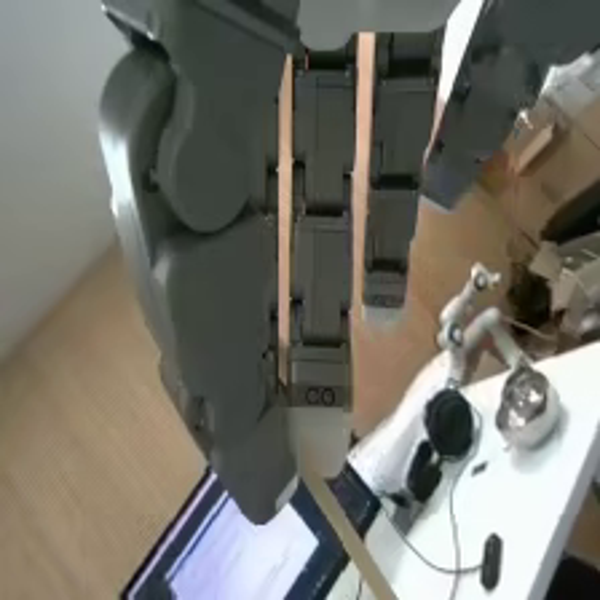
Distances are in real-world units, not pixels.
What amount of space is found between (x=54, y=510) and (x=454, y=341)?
8.681 ft

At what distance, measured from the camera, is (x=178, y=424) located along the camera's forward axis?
247.9 centimetres

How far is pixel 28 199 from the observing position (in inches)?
69.82

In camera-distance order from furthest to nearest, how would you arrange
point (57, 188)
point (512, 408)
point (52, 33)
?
point (57, 188), point (52, 33), point (512, 408)

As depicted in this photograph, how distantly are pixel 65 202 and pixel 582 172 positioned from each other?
3307 mm

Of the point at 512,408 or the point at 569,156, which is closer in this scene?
the point at 512,408

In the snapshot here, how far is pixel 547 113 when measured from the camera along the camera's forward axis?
2586 mm

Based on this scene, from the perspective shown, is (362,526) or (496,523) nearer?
(496,523)

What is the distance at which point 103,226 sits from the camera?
2408mm

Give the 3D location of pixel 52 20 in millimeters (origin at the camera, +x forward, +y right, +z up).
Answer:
(1352, -933, 779)

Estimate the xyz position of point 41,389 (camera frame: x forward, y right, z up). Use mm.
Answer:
(2400, -1731, -454)

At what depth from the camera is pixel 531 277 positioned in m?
2.811

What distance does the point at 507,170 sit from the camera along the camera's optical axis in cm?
298.5

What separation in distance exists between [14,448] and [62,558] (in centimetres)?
60.9

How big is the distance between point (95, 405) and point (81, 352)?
29.8 cm

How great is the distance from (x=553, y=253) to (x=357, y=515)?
2253 mm

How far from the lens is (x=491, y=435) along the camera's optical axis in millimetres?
768

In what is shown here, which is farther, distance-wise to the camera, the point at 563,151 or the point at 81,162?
the point at 563,151

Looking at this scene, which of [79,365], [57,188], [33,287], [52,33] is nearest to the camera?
[52,33]

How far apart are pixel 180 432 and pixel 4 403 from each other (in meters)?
1.134

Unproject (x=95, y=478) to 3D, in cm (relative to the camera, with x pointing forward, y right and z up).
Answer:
(232.2, -133.2, -86.4)

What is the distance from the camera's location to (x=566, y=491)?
0.513 m

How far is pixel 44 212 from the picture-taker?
6.283ft
